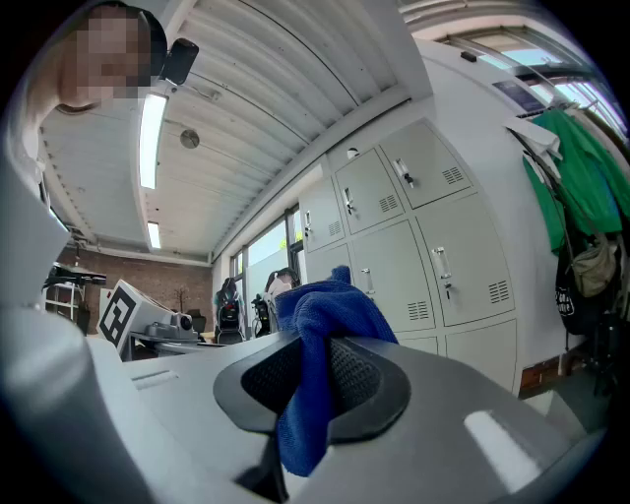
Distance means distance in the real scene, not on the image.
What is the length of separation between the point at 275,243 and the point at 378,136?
212.8 centimetres

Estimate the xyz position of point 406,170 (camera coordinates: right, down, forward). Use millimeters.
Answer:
(397, -363, 547)

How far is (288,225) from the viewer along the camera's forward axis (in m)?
2.237

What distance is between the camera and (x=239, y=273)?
3401 millimetres

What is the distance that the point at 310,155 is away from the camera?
1.510m

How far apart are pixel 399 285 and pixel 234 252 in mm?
3850

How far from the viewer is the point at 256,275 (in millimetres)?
2776

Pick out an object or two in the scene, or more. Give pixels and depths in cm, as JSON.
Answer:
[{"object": "cloth", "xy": [318, 335], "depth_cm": 9.2}]

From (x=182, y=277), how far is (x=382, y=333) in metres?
5.090

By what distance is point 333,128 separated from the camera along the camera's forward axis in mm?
1345

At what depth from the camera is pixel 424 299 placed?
451 mm

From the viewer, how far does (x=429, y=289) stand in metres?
0.445

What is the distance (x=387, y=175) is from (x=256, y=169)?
1.826m

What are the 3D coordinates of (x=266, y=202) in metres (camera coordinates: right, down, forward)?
(-0.761, -0.787, 2.169)

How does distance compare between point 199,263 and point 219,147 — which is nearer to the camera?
point 219,147

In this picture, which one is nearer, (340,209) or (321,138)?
(340,209)

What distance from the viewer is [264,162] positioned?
1725 mm

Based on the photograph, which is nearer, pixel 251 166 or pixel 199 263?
pixel 251 166
